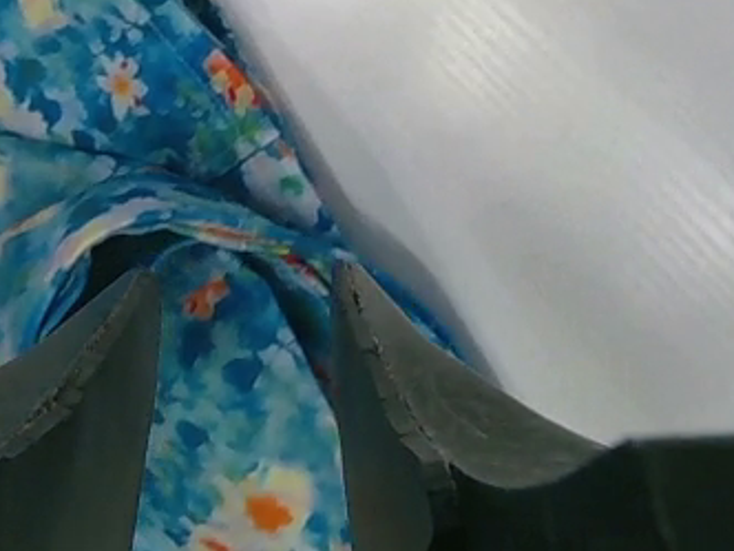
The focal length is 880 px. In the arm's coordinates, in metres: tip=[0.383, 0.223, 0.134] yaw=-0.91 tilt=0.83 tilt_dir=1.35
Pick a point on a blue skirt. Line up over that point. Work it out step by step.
Blue skirt: at (138, 122)
Where the gripper would land: (482, 153)
Offset right in the picture ~ -0.106 m
Offset up in the picture ~ 0.000 m
Picture right, in the arm's axes = (cos(yaw), sin(yaw)) = (cos(-0.91), sin(-0.91)) = (0.614, -0.790)
Picture up, in the arm's axes = (-sin(yaw), cos(yaw)) = (0.790, 0.614)
Move = offset right * picture right + offset up * picture up = -0.106 * (0.614, -0.790) + 0.000 * (0.790, 0.614) = (-0.065, 0.084) m
New position = tip + move = (0.383, 0.223) + (-0.065, 0.084) = (0.318, 0.307) m
Length of the move = sqrt((-0.065)**2 + 0.084**2) = 0.106 m
Already lined up (within 0.02 m)? 0.106 >= 0.02, so no
